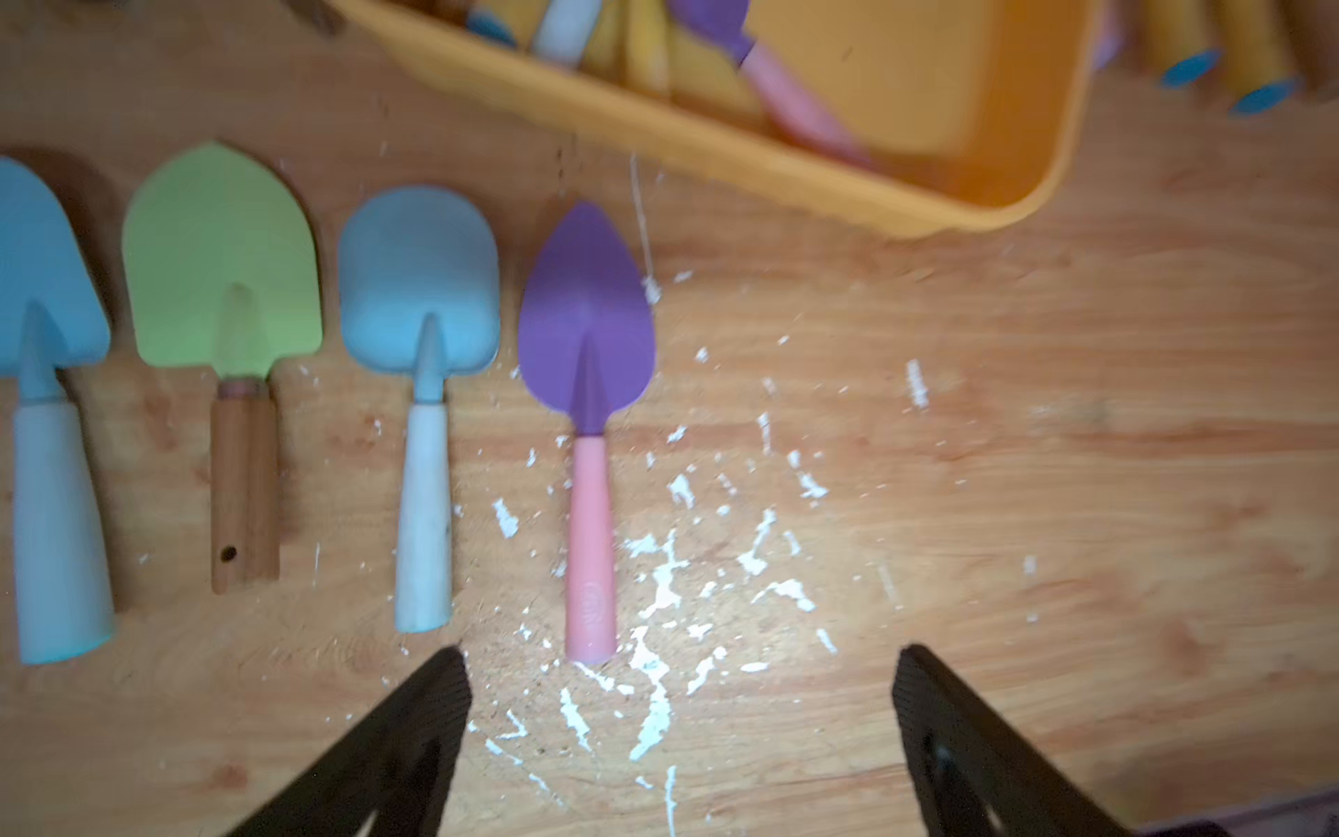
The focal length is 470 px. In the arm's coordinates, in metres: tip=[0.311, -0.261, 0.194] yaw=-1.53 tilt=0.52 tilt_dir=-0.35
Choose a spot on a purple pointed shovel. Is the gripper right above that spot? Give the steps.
Purple pointed shovel: pixel (588, 340)
Where the gripper would land: (614, 509)
Gap right in the picture ≈ -0.014 m
Gap up in the picture ≈ 0.084 m
Picture right, in the arm's axes = (cos(yaw), sin(yaw)) = (cos(-1.53), sin(-1.53)) = (0.041, -0.999)
Picture up, in the arm's axes = (-sin(yaw), cos(yaw)) = (0.999, 0.041)
Move = gap right * picture right + gap up * picture up = -0.014 * (0.041, -0.999) + 0.084 * (0.999, 0.041) = (0.083, 0.017) m
New position = tip + move = (0.311, -0.261) + (0.083, 0.017) = (0.394, -0.244) m
Length of the move = sqrt(0.083^2 + 0.017^2) = 0.085 m
Lined up (within 0.02 m)? 0.085 >= 0.02, so no
